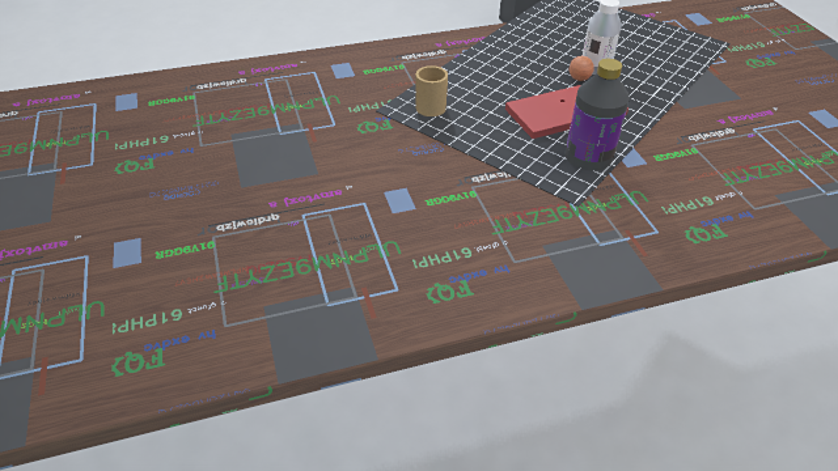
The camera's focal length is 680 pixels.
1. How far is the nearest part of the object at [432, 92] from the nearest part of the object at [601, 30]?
26 cm
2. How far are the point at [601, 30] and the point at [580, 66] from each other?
6 cm
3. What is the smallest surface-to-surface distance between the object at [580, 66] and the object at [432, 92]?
22 cm
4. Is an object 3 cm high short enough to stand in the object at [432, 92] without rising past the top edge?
Yes
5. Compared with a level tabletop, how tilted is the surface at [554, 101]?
1 degree
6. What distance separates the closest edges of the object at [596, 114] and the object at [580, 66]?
16 cm
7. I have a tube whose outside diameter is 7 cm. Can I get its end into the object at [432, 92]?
No
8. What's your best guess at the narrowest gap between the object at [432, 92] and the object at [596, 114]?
20 cm
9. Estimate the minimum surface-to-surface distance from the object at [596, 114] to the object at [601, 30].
19 cm
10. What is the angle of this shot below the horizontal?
44 degrees
